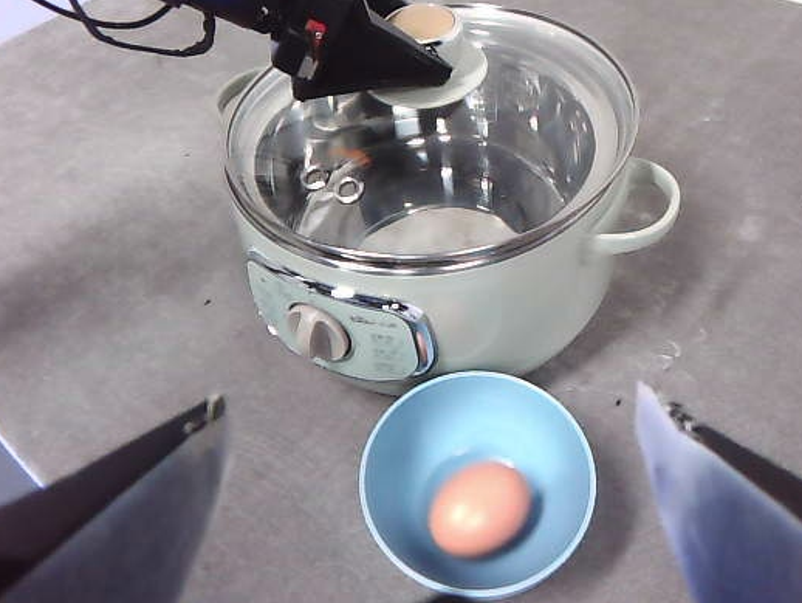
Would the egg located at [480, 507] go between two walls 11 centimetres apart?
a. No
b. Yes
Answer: b
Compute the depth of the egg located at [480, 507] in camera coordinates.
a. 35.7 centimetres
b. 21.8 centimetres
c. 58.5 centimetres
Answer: a
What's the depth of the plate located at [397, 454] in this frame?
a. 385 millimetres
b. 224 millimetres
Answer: a
